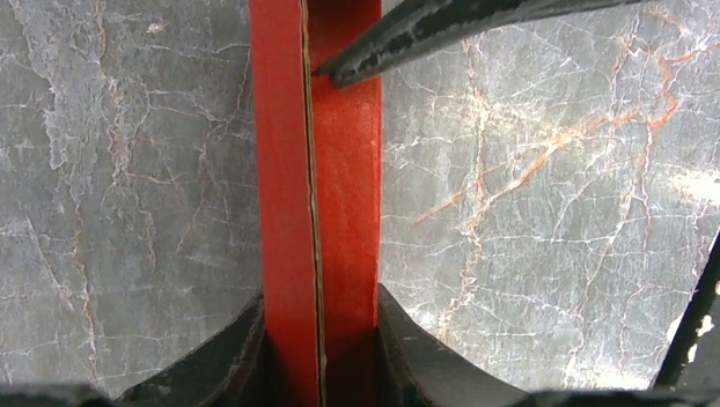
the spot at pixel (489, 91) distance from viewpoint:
18.5 cm
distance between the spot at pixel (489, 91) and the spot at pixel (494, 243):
5.6 cm
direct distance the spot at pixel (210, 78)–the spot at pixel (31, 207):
7.8 cm
